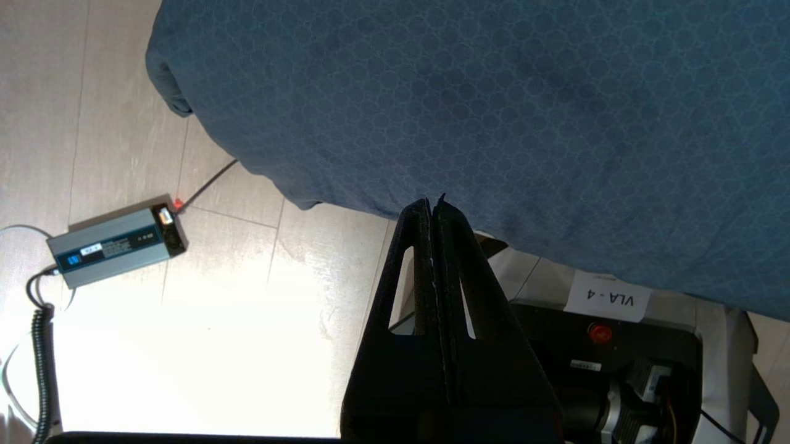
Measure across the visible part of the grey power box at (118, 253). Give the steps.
True size ≈ 9.9 cm
Edges: (108, 220), (125, 272)
Size in pixels = √((125 − 108)² + (272 − 220)²) = 55 px
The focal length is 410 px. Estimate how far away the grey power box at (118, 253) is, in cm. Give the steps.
Distance = focal length × true size ÷ size in pixels = 410 × 9.9 ÷ 55 = 73.8 cm
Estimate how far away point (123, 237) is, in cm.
72.1
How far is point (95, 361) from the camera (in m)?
0.804
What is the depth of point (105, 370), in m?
0.809
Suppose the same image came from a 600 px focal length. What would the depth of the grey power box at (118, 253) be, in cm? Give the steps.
Distance = focal length × true size ÷ size in pixels = 600 × 9.9 ÷ 55 = 108.0 cm
